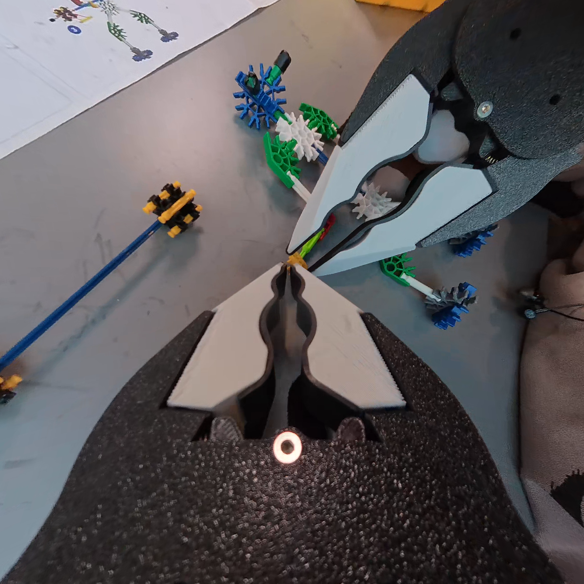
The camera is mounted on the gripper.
Estimate the distance between the camera and the point at (0,116). [centimetres] Format: JSON

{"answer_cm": 12.9}

Estimate the distance between the camera and the point at (212,151). [centimetres] Format: JSON

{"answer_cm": 16.9}

Estimate the distance between the camera and the point at (190,44). [centimetres] Format: JSON

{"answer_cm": 18.7}

Estimate the distance between the camera and the point at (249,290). [centimetres] Format: JSON

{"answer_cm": 10.9}

Estimate the distance between the camera and the point at (179,352). [centimetres] Format: JSON

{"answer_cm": 7.9}

